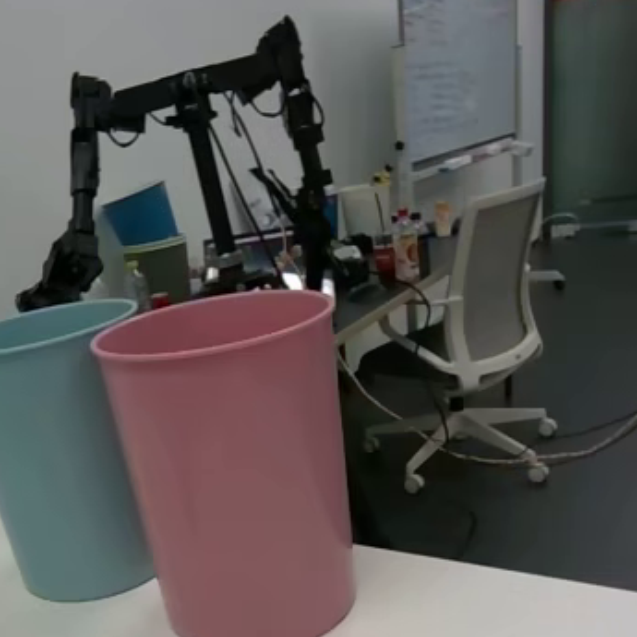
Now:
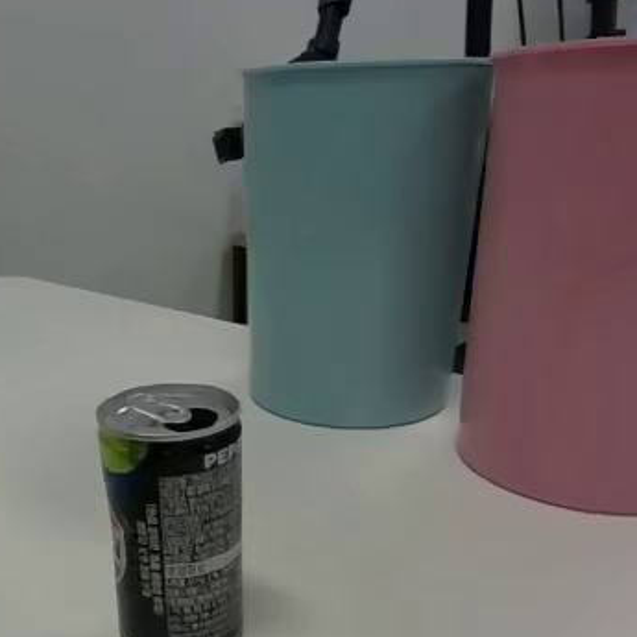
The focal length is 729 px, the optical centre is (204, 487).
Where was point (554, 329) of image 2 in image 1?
[173, 535]
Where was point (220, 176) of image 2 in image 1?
hidden
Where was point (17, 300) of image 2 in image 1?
out of view
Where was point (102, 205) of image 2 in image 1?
out of view
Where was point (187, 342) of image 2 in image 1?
out of view
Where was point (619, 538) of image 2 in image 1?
out of view
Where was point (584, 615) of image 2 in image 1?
out of view
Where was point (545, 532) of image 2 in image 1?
out of view
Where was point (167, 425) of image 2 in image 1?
out of view
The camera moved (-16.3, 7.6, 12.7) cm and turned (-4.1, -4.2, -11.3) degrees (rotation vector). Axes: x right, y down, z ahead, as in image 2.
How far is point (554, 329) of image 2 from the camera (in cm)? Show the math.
Match in image 1: (173, 535)
Lens distortion: small
Corrected for the turn = (173, 535) rotated by (4.1, 4.2, 11.3) degrees = (222, 481)
Shift in x = 222 - 554 = -332 px
Pixels from centre = 222 - 204 = 18 px
Depth = (focal length · move right - pixels from centre · move ahead) / shift = (729 · (-16.3) - 18 · 12.7) / (-332) = (-11882.7 - 228.6) / (-332) = -12111.3 / (-332) = 36.5 cm
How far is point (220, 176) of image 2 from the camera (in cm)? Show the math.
Match in image 1: hidden, so can't triangulate
Estimated depth ≈ 191.9 cm
